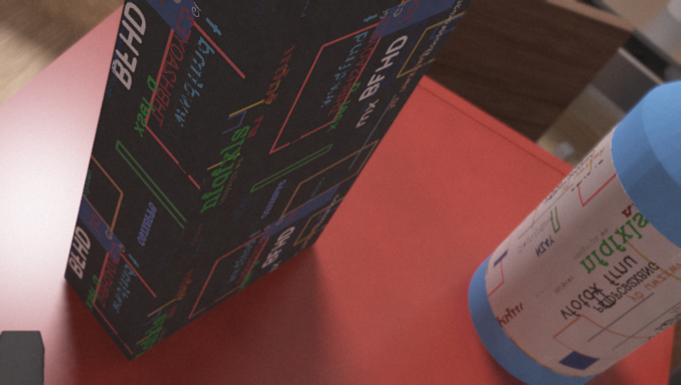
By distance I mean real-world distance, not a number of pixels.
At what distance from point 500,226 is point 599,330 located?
9.3 centimetres

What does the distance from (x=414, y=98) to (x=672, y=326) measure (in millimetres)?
167

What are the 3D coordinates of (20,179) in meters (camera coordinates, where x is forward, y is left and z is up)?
(0.290, 0.118, 0.005)

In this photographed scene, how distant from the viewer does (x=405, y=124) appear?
0.389 meters

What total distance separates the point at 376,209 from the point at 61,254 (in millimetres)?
135

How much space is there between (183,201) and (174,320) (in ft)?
0.259

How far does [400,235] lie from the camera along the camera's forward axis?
13.55 inches

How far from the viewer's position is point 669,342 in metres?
0.368

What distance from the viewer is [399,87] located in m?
0.241

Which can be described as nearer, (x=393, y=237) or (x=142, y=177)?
(x=142, y=177)

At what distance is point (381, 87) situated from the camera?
0.230 meters

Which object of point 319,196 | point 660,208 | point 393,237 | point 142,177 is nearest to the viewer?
point 142,177

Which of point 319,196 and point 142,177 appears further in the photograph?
point 319,196

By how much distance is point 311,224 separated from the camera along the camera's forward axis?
294mm

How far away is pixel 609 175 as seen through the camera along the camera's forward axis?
0.863 ft

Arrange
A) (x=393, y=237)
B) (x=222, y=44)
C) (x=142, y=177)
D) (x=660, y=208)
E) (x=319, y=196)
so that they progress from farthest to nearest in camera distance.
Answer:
(x=393, y=237)
(x=319, y=196)
(x=660, y=208)
(x=142, y=177)
(x=222, y=44)

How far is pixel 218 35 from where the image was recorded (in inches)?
6.40

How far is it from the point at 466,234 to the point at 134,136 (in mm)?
196

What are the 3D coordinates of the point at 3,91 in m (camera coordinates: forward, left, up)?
(0.422, 0.181, 0.054)

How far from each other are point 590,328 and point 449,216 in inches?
3.71

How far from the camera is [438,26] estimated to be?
0.731ft

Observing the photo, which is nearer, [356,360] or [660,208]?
[660,208]

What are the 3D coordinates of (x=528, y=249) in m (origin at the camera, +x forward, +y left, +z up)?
(0.301, -0.072, -0.022)
